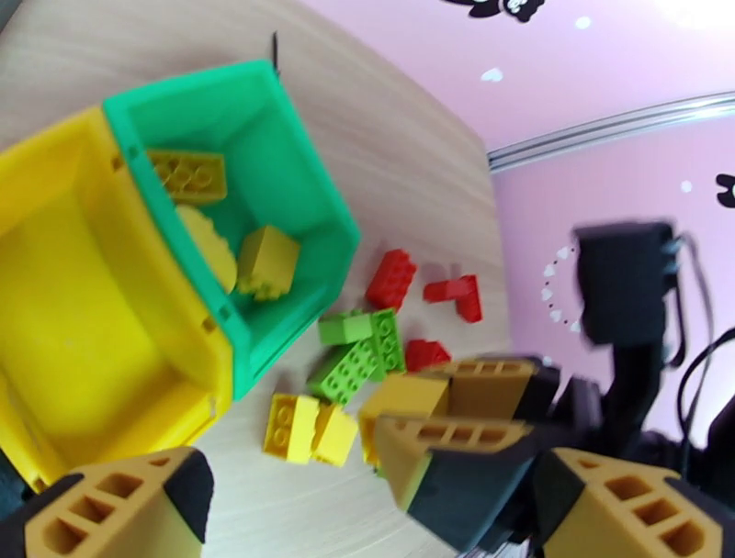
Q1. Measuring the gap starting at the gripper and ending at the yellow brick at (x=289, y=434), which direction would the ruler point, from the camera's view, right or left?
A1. left

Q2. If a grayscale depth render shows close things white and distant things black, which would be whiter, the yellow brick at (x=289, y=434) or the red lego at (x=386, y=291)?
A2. the yellow brick

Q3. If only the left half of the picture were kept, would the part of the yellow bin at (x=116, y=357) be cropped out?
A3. no

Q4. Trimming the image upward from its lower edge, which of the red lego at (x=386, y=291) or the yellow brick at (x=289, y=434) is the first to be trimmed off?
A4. the yellow brick

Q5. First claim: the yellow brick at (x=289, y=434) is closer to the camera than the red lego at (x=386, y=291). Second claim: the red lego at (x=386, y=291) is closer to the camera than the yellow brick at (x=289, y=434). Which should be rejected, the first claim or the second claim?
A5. the second claim

